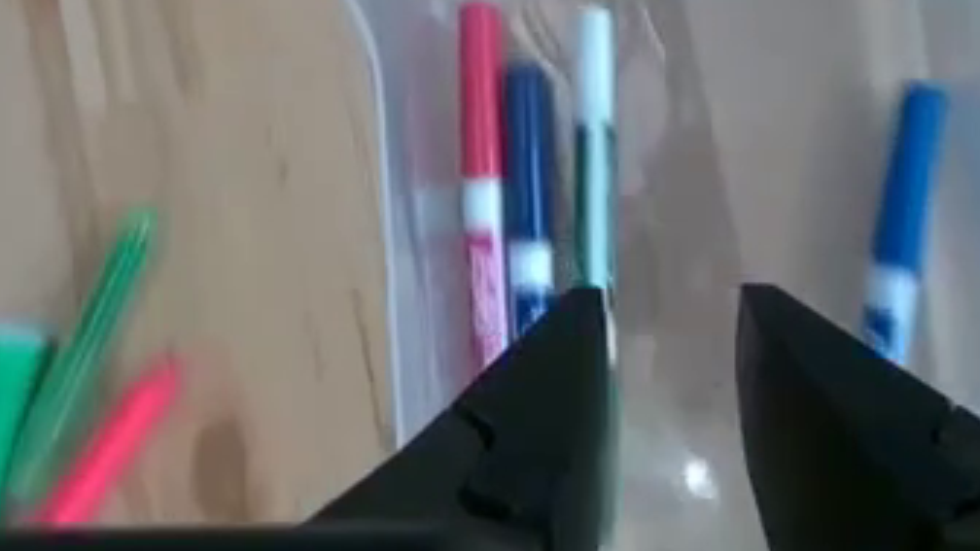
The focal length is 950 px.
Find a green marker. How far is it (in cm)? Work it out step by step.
Pixel: (56, 424)
Edge pixels: (18, 507), (154, 213)
Size in pixels = sqrt((154 - 18)^2 + (507 - 213)^2) = 324 px
Real size: about 8.9 cm
Distance = focal length * real size / size in pixels = 950 * 8.9 / 324 = 26.1 cm
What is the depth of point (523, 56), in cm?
25.6
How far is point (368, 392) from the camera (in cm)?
25.8
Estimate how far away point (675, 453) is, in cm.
24.9
